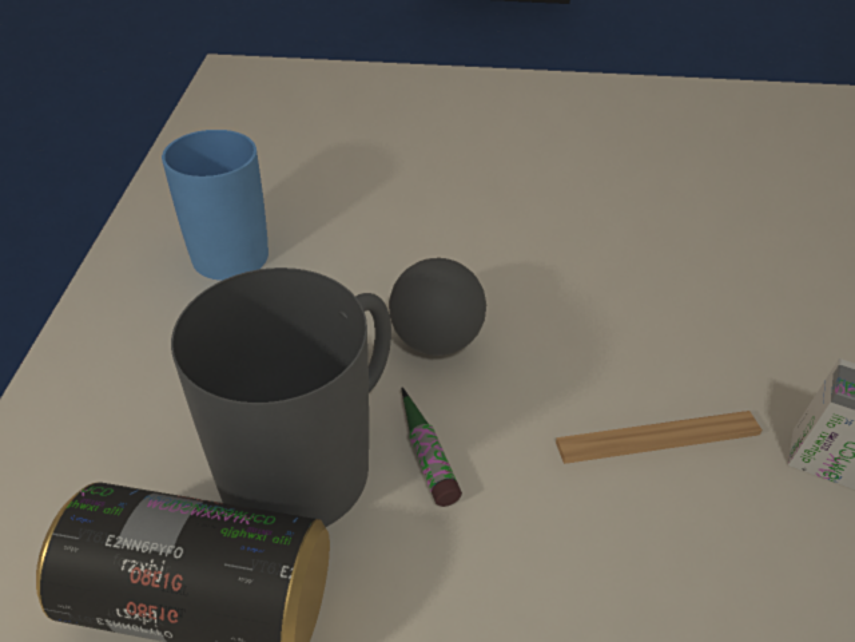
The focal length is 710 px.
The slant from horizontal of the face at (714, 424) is 0 degrees.
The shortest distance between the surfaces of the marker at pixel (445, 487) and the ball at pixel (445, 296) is 0.028 m.
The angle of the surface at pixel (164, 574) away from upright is 60 degrees.
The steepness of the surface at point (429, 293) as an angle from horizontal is 34 degrees.
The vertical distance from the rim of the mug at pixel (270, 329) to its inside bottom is 0.112 m.
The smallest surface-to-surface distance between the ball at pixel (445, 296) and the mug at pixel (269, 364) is 0.031 m.
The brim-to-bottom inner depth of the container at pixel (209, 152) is 0.088 m.
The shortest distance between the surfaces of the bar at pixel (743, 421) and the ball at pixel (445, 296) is 0.085 m.
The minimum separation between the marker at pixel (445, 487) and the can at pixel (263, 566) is 0.069 m.
